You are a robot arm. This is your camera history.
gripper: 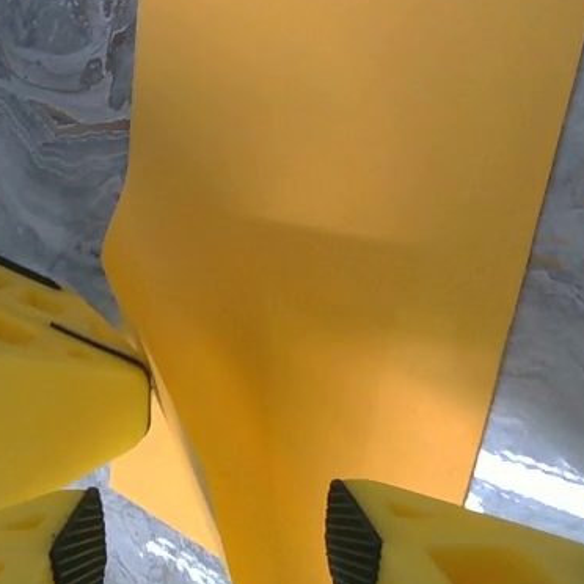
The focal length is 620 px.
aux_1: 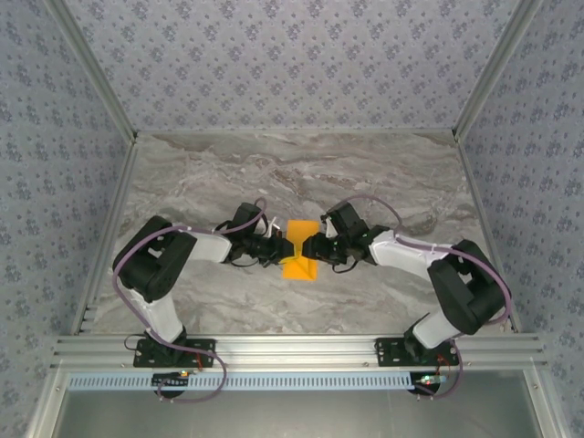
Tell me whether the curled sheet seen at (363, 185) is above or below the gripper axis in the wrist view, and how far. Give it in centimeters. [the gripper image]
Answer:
According to the wrist camera, the curled sheet seen at (363, 185) sits relative to the claw's center line at 3.8 cm up.
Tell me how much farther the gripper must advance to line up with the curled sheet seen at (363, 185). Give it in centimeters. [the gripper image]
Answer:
Moving straight along its axis, the tool tip reaches the level of the curled sheet seen at (363, 185) after 4.5 cm.
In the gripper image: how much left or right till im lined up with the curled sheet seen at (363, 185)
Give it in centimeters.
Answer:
The horizontal offset in the image from the tool tip to the curled sheet seen at (363, 185) is 2.9 cm to the right.
